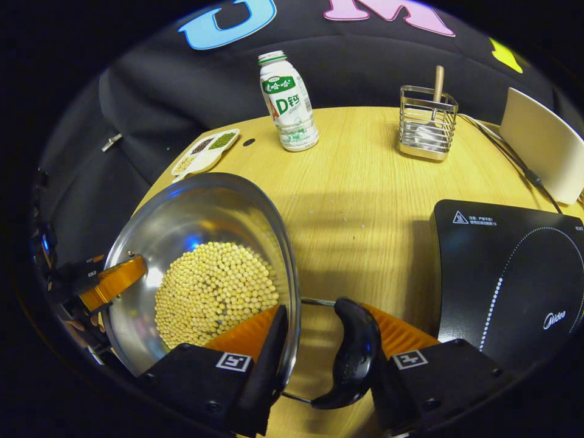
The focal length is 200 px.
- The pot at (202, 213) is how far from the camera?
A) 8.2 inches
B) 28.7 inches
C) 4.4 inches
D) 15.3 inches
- A
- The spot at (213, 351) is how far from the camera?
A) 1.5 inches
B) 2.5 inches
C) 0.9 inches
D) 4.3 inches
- B
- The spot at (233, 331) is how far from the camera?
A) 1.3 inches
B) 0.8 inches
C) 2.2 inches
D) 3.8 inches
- D
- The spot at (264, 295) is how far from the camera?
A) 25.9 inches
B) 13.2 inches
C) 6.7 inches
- C
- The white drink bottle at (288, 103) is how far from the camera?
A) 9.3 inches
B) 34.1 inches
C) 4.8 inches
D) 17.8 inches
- A
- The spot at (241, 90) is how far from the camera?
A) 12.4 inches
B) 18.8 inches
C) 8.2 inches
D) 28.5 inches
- B
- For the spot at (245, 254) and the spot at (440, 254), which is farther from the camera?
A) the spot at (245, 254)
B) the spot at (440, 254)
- A
